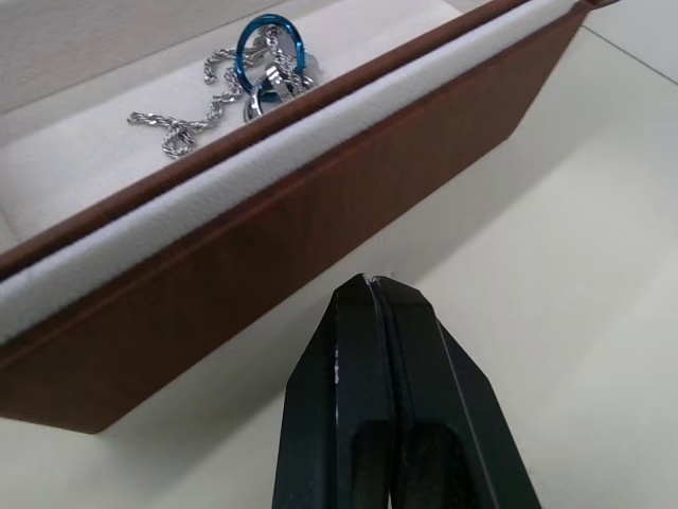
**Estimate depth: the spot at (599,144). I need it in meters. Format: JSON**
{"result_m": 0.150}

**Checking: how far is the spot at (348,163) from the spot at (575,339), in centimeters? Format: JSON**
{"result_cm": 8.3}

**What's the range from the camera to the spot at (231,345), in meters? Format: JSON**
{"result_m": 0.114}

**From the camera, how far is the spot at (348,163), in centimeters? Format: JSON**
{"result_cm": 8.2}

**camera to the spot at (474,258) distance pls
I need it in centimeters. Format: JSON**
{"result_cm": 12.6}

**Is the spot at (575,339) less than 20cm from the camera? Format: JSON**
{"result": true}

